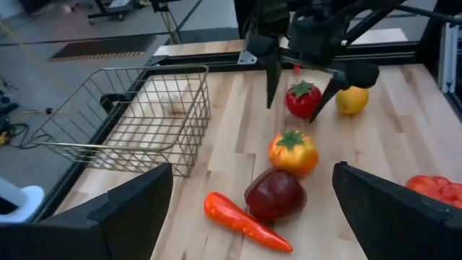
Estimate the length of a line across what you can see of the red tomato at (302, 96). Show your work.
Actual size ≈ 7.0 cm
Edges: (292, 114), (311, 83)
Size in pixels = √((311 − 292)² + (114 − 83)²) = 36 px
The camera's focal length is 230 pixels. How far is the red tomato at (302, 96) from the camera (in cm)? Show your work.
Distance = focal length × actual size ÷ size in pixels = 230 × 7.0 ÷ 36 = 44.7 cm
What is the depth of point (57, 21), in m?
4.281
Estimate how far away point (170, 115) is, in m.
0.567
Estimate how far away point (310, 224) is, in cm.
34.2
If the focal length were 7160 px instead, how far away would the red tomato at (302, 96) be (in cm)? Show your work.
Distance = focal length × actual size ÷ size in pixels = 7160 × 7.0 ÷ 36 = 1392.2 cm
